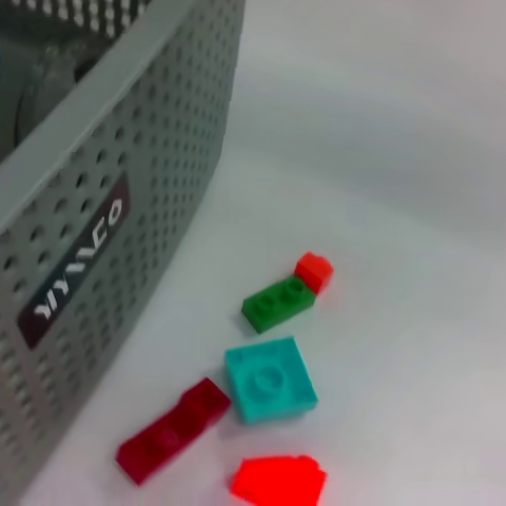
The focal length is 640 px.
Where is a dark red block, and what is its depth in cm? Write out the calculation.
Location: (173, 430)
Edge pixels: (123, 470), (221, 391)
Span in the image = sqrt((221 - 123)**2 + (470 - 391)**2) = 126 px
Actual span ~ 5.0 cm
Distance from the camera = focal length * actual span / span in the image = 640 * 5.0 / 126 = 25.4 cm
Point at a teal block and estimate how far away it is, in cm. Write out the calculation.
Location: (270, 378)
Edge pixels: (260, 342), (279, 418)
Span in the image = sqrt((279 - 260)**2 + (418 - 342)**2) = 78 px
Actual span ~ 3.3 cm
Distance from the camera = focal length * actual span / span in the image = 640 * 3.3 / 78 = 27.1 cm
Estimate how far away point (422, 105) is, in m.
0.396
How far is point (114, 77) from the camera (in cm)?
15.4
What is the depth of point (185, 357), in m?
0.285
